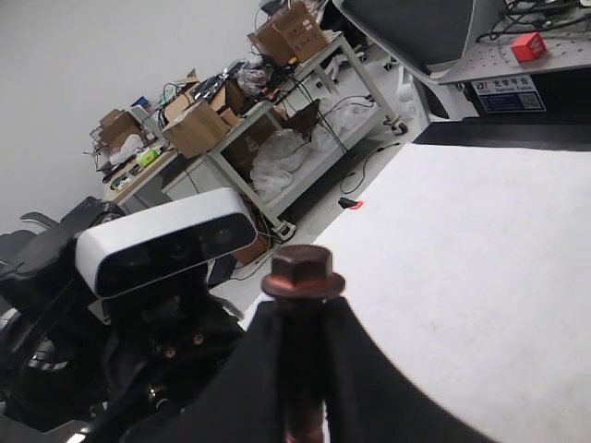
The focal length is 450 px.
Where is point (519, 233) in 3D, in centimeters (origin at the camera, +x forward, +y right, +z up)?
(51.5, 24.9, -3.6)

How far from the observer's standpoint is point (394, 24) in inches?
49.07

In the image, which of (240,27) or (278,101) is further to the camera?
(240,27)

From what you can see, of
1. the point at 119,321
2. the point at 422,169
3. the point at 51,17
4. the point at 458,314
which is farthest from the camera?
the point at 51,17

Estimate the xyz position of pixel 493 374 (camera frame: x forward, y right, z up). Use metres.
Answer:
(0.412, 0.176, -0.155)

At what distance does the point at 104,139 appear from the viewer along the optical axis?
10.972ft

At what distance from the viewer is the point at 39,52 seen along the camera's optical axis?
3142 mm

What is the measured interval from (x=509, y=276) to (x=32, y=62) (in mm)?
3520

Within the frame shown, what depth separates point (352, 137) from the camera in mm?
2533

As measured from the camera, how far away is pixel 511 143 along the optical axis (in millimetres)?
647

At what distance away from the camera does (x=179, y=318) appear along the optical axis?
0.23 metres

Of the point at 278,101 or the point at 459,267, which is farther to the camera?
the point at 278,101

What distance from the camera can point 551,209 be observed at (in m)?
0.51

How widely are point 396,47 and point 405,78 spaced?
180mm

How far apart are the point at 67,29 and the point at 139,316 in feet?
11.57

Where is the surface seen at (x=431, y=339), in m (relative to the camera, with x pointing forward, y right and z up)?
(0.481, 0.140, -0.145)

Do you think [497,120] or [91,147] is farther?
[91,147]

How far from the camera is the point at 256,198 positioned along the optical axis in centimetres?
249.9

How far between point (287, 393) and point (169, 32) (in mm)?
3623

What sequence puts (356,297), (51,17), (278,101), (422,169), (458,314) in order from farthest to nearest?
(51,17) > (278,101) > (422,169) > (356,297) > (458,314)

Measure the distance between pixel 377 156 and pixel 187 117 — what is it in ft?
3.40

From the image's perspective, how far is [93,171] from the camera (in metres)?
3.42

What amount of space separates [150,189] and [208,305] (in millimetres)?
3038
